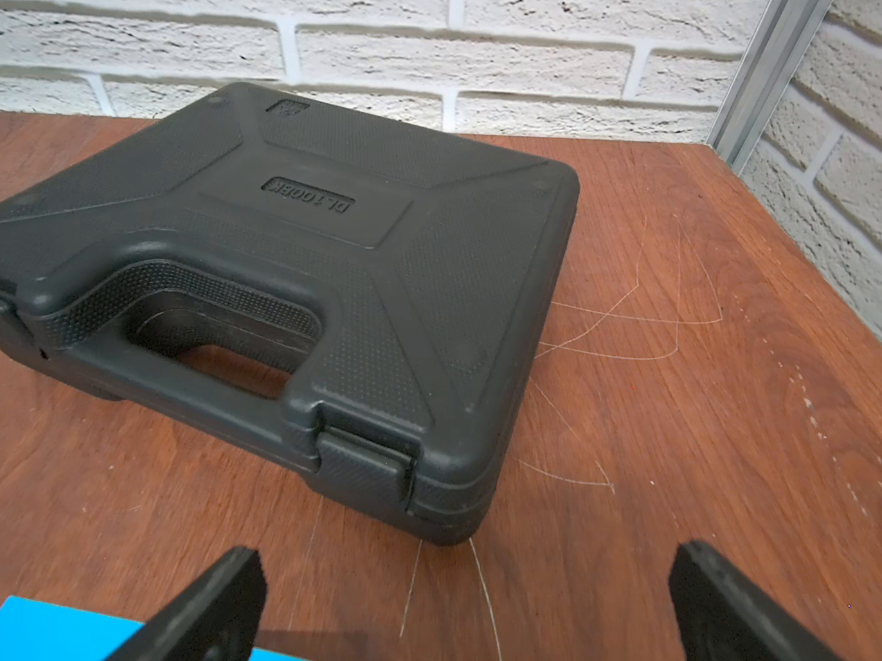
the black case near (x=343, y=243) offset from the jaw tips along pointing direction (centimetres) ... 10.8
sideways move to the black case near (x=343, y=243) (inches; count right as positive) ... -2.1
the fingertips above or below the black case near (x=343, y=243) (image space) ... below
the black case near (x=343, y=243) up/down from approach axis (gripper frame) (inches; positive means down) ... -1.4
